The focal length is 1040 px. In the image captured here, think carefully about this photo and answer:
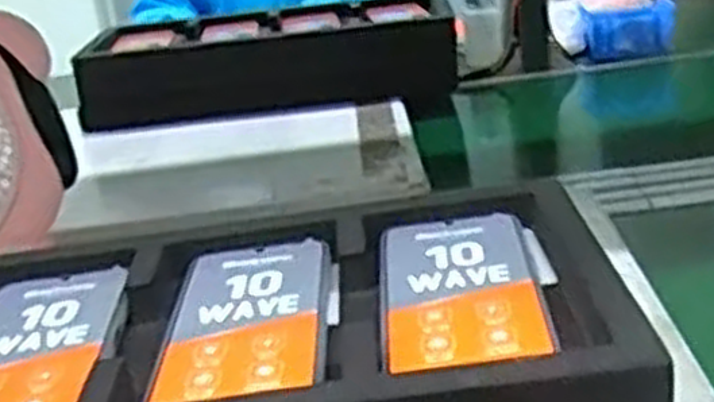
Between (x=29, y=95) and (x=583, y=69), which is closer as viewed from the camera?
(x=29, y=95)

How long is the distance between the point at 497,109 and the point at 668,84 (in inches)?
9.47

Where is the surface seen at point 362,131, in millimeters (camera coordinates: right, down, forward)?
(7, -80, 1194)

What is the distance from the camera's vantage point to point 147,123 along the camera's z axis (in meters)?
1.309

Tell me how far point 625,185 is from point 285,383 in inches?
23.28

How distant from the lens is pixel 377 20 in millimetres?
1336

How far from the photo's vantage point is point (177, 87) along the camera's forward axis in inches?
51.54

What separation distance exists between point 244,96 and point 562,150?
0.433m

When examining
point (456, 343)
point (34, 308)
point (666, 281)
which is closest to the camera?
point (456, 343)

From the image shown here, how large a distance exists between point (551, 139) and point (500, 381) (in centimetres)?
101.9

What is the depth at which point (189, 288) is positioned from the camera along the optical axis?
1.884 ft

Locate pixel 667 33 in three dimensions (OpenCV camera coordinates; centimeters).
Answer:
(42.5, -23.0, 140.2)

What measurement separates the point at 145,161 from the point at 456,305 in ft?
2.532

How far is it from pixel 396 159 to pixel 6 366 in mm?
639

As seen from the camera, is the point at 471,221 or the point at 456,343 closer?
the point at 456,343

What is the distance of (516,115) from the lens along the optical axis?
145.8 centimetres

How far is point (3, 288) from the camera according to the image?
0.605m

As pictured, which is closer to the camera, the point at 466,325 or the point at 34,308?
the point at 466,325

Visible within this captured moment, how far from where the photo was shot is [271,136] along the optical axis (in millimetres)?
1212

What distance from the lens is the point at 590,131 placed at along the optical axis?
1.411m

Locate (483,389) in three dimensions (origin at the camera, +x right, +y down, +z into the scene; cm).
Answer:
(5.2, 7.6, 42.3)

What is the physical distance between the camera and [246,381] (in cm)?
47.0

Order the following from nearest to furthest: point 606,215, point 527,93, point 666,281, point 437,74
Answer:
1. point 666,281
2. point 606,215
3. point 437,74
4. point 527,93
